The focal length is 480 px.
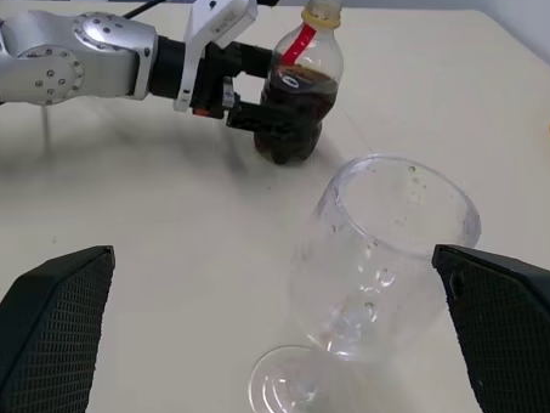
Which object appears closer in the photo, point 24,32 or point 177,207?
point 24,32

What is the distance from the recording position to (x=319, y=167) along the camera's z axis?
47.8 centimetres

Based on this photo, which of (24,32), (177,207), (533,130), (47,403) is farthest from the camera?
(533,130)

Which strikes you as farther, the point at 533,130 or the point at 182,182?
the point at 533,130

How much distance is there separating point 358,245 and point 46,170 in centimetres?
31.9

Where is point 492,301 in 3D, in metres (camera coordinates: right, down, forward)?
(0.038, 0.017, 0.087)

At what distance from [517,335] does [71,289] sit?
7.2 cm

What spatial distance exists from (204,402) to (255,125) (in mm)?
228

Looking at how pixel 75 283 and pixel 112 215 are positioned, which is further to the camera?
pixel 112 215

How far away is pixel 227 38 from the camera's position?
1.196ft

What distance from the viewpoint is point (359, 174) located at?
19.8 cm

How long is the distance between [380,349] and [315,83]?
24.8 cm

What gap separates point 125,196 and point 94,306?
1.055ft

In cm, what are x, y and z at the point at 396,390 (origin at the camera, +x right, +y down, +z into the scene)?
(8.1, 12.4, 33.0)

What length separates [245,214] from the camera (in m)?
0.41

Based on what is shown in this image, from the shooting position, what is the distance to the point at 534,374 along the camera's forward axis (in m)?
0.07

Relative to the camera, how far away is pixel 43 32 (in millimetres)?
322

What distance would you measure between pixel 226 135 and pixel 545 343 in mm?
427

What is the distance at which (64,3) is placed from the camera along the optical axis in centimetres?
65.1

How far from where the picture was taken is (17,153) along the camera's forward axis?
402mm

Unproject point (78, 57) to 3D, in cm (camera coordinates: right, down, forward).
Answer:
(-14.3, -10.9, 33.7)

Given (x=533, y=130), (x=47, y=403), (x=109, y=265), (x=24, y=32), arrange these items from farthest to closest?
(x=533, y=130), (x=24, y=32), (x=109, y=265), (x=47, y=403)

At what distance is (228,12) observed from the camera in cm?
34.5
